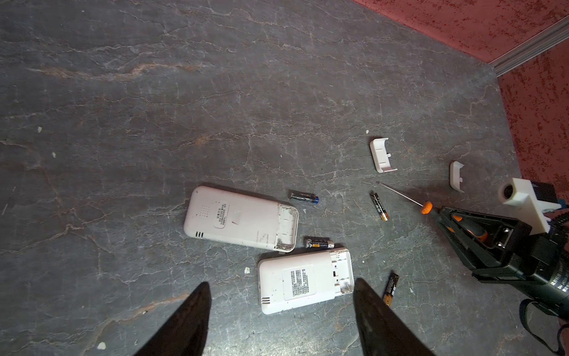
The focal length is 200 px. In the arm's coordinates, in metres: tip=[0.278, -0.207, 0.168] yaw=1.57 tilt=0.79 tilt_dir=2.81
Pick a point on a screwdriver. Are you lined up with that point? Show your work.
Screwdriver: pixel (471, 226)
Where the gripper would land if lowered straight down: (237, 259)
Offset right in the image ≈ 0.316 m
Offset up in the image ≈ 0.036 m
Image right, in the arm's axes = (cos(yaw), sin(yaw)) = (cos(1.57), sin(1.57)) = (0.001, 1.000)
Image up, in the arm's axes = (-sin(yaw), cos(yaw)) = (-1.000, 0.001)
Move = offset right × image right + offset up × image up = 0.316 × (0.001, 1.000) + 0.036 × (-1.000, 0.001) = (-0.036, 0.316) m
Goal = tip + move = (0.278, -0.207) + (-0.036, 0.316) = (0.242, 0.109) m
Distance to move = √((-0.036)² + 0.316²) = 0.318 m
Lined up (within 0.02 m)? 0.318 ≥ 0.02, so no
